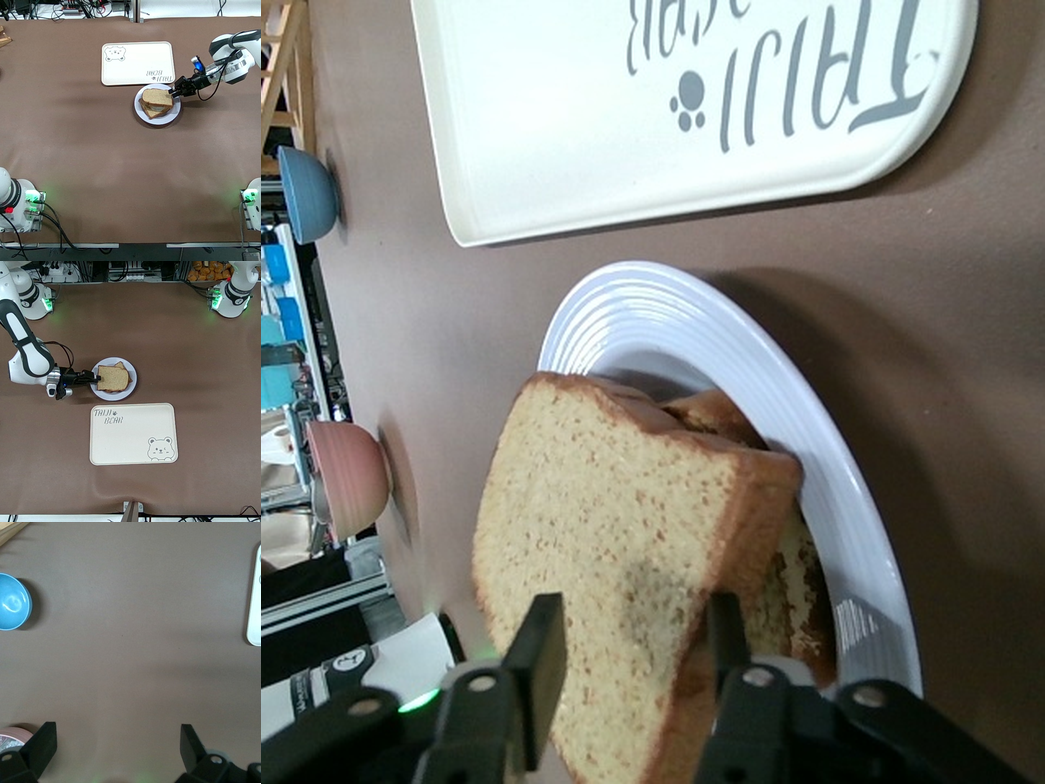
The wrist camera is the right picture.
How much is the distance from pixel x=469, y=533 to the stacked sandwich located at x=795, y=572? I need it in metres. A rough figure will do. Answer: That's roughly 0.52 metres.
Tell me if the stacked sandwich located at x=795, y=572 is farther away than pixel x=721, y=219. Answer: no
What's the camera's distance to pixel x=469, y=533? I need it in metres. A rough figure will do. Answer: It's about 0.63 metres away.
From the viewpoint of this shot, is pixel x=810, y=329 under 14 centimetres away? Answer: no
